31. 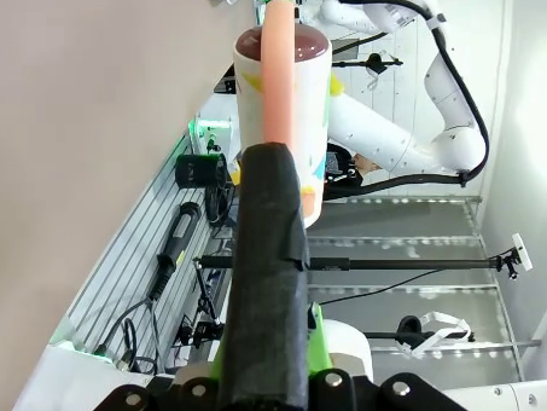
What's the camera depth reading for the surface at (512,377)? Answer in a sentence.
The range from the camera to the surface at (512,377) is 9.8 ft.

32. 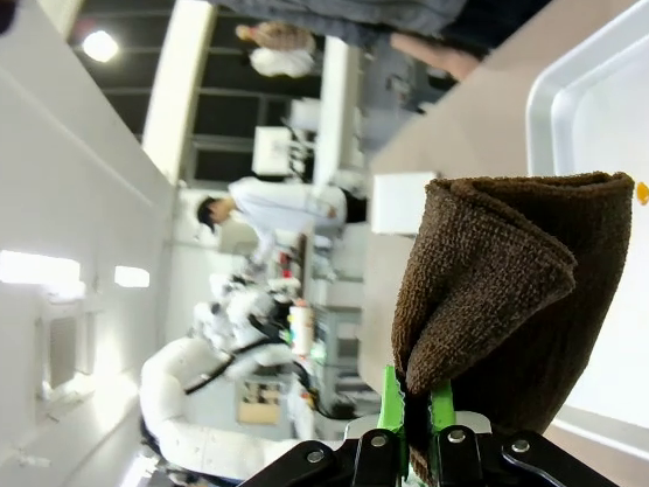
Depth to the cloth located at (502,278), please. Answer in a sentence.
Seen from the camera, the cloth located at (502,278) lies at a depth of 0.4 ft.

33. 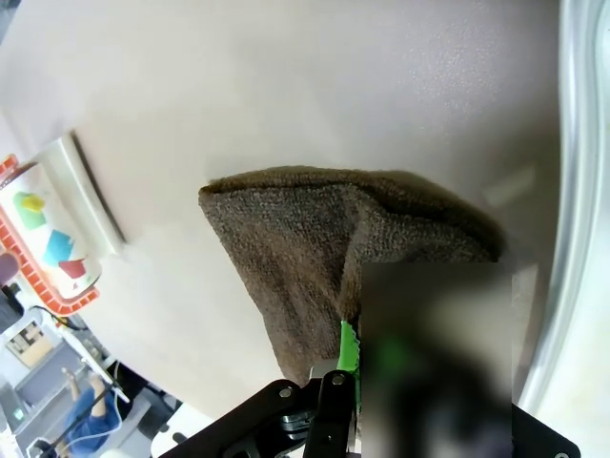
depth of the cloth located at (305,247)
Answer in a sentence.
From the lens, the cloth located at (305,247) is about 0.5 ft away.

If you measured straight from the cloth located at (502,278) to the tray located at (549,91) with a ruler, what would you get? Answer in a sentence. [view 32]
A string stretched from the cloth located at (502,278) to the tray located at (549,91) would measure 1.3 ft.

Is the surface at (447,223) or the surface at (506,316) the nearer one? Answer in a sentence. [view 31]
Measured from the camera, the closer of the surface at (447,223) and the surface at (506,316) is the surface at (506,316).

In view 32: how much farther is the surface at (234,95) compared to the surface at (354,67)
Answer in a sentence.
The depth of the surface at (234,95) minus the depth of the surface at (354,67) comes out to 11.8 ft.

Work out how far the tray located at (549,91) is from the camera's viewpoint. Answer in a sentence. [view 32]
The camera is separated from the tray located at (549,91) by 1.3 ft.

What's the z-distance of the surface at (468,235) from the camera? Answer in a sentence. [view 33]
The scene depth at the surface at (468,235) is 0.4 ft.

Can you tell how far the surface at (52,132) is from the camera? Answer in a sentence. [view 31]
The camera is separated from the surface at (52,132) by 1.0 ft.

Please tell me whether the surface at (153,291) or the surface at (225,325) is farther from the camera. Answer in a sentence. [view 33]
From the camera's viewpoint, the farther of the surface at (153,291) and the surface at (225,325) is the surface at (153,291).

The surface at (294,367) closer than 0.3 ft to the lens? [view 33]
No.

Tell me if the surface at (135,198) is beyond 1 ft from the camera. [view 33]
No.

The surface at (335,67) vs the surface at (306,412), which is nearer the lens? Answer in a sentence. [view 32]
Out of the surface at (335,67) and the surface at (306,412), closest to the camera is the surface at (335,67).

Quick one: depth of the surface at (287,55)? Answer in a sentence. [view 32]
The z-distance from the camera to the surface at (287,55) is 15.8 ft.

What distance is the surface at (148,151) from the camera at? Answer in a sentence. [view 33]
The surface at (148,151) sits 0.6 ft from the camera.

